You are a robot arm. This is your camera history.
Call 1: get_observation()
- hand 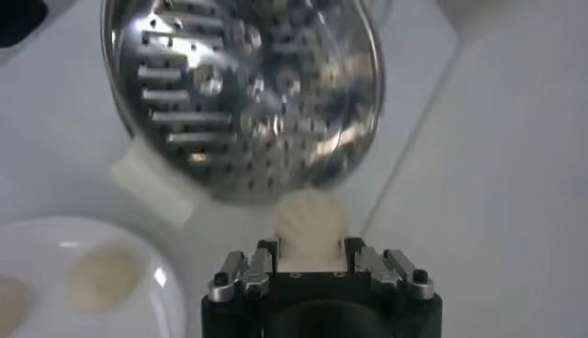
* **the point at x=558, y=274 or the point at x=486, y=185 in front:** The point at x=558, y=274.
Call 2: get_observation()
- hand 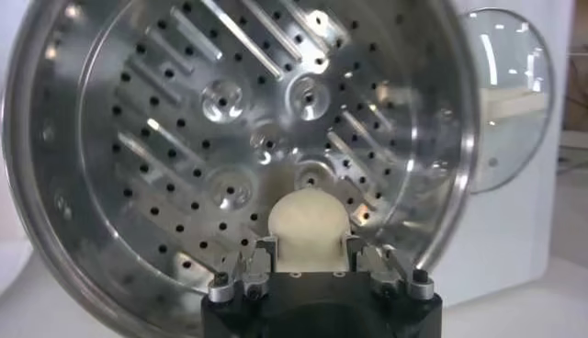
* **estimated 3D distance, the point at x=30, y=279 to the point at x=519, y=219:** 77 cm.
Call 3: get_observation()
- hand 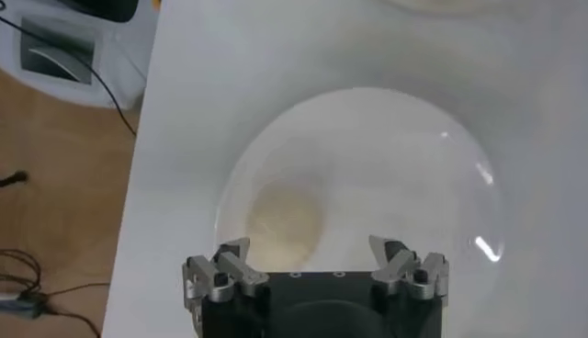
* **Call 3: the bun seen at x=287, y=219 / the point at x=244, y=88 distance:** 14 cm.
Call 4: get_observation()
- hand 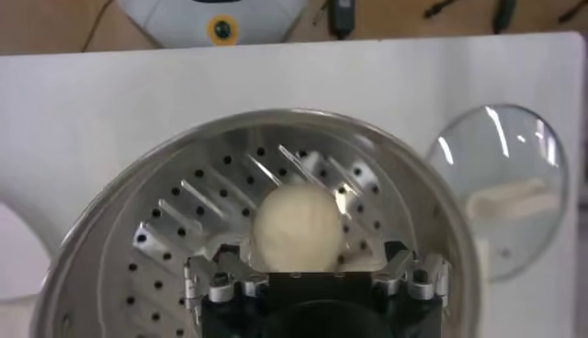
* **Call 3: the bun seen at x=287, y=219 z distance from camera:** 33 cm.
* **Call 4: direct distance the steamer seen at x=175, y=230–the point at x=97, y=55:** 25 cm.
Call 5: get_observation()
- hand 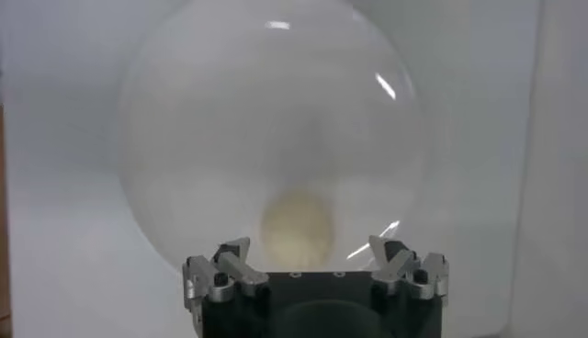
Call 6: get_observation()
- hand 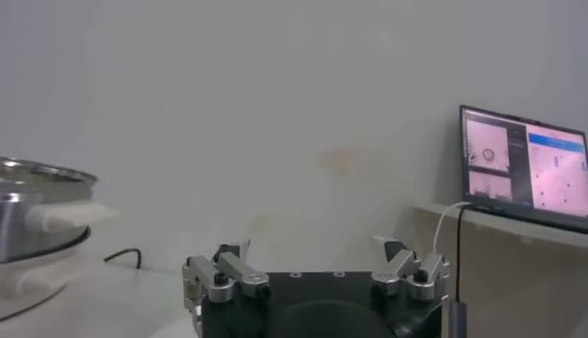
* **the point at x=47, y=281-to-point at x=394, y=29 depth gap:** 46 cm.
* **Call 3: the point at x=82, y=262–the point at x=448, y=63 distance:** 119 cm.
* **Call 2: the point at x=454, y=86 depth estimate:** 22 cm.
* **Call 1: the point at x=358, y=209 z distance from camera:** 61 cm.
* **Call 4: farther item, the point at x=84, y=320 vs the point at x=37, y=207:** The point at x=37, y=207.
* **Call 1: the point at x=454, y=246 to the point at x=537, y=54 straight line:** 42 cm.
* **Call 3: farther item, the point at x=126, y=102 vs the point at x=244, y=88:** The point at x=126, y=102.
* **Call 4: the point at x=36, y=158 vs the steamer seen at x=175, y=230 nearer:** The steamer seen at x=175, y=230.
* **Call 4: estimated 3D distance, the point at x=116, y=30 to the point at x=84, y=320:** 105 cm.
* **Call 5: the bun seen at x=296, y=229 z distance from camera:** 34 cm.
